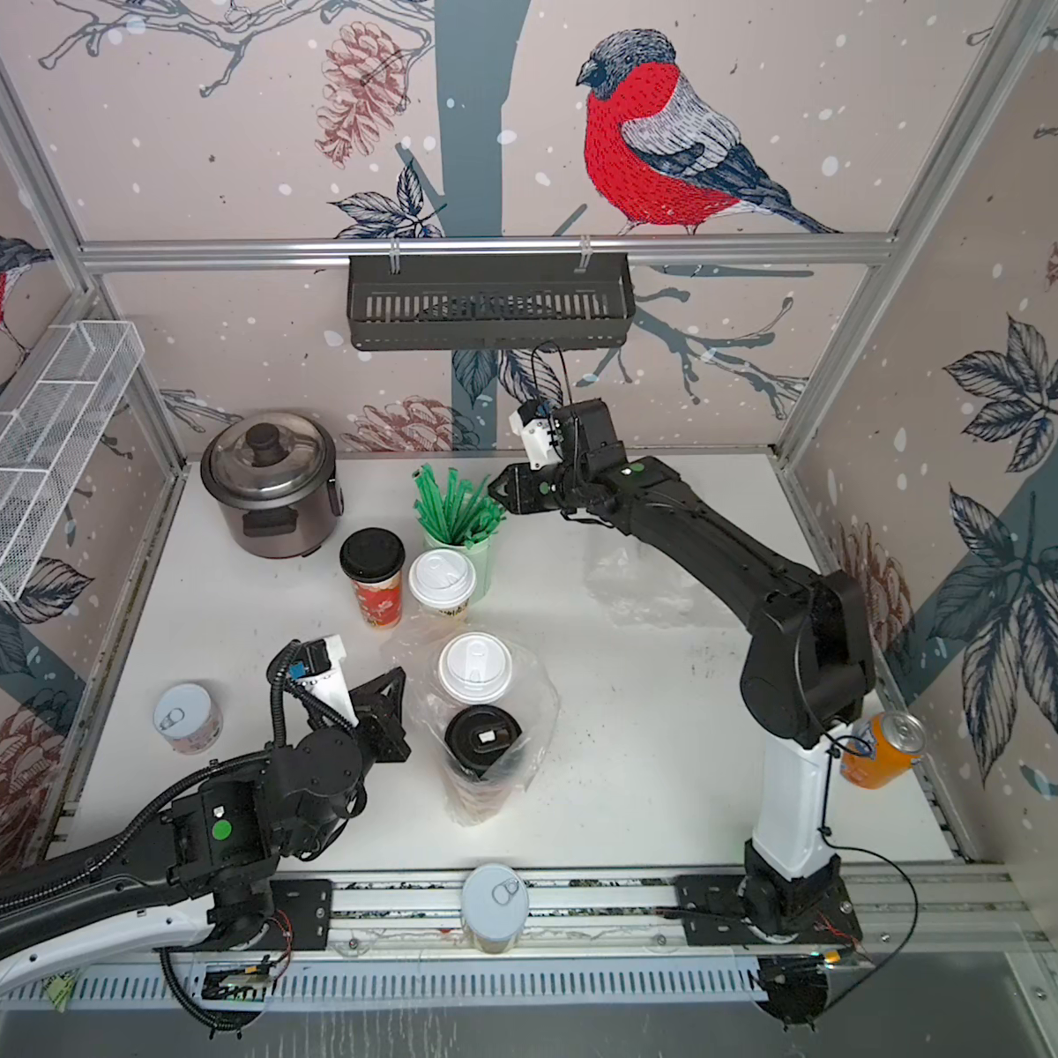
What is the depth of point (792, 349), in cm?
109.6
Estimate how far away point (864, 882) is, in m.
0.78
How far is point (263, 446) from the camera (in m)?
0.96
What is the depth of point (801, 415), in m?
1.19
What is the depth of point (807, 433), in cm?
120.7
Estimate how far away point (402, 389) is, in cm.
118.7
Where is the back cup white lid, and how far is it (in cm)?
(473, 667), 75.9 cm
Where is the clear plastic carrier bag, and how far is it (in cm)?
(488, 703), 74.6 cm
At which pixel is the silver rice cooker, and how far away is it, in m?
(274, 489), 0.934 m
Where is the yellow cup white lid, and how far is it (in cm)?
(442, 584), 83.6 cm
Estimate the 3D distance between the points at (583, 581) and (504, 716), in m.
0.37
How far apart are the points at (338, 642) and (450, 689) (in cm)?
18.0
